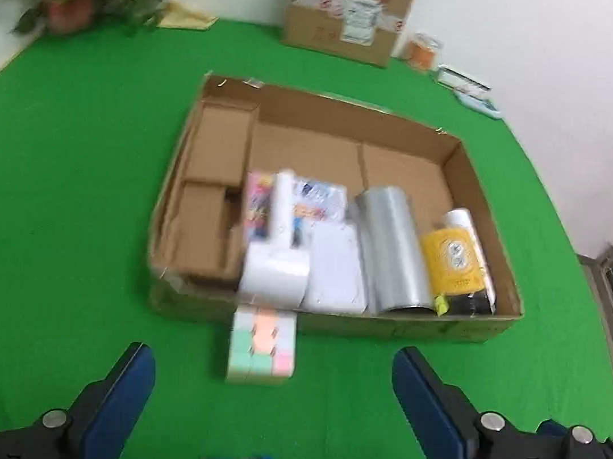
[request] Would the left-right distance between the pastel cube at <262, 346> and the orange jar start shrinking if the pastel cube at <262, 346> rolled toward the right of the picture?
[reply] yes
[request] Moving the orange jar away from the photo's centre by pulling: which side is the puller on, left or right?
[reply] right
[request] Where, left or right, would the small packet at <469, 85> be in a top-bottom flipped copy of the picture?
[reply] right
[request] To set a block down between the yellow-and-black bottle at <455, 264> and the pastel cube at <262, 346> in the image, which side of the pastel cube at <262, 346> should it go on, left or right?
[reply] right
